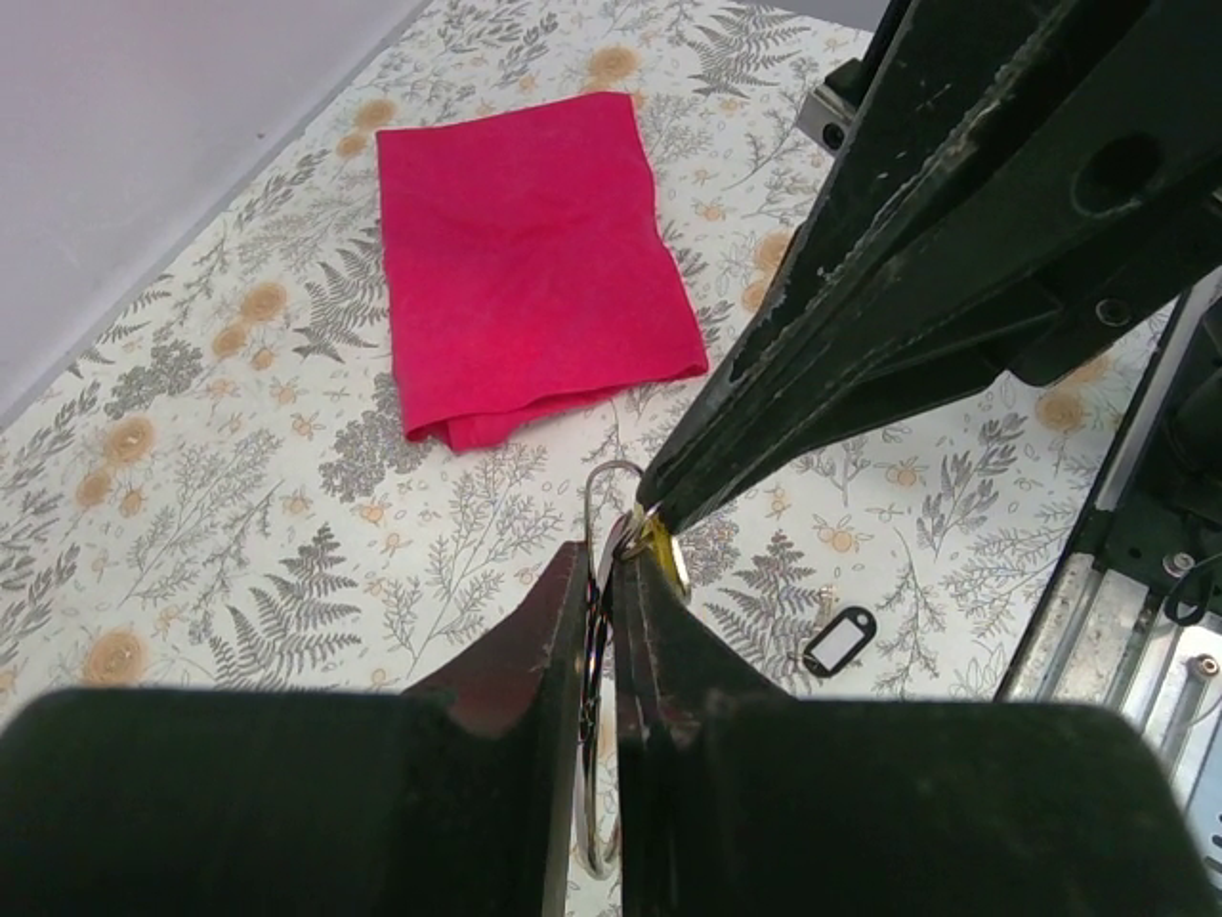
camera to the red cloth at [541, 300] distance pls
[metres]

Approx. 0.523 m

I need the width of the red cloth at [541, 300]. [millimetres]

Approx. 206 mm

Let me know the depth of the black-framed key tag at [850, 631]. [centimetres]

Approx. 41.5 cm

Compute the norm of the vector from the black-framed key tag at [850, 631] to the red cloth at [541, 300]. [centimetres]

Approx. 29.9 cm

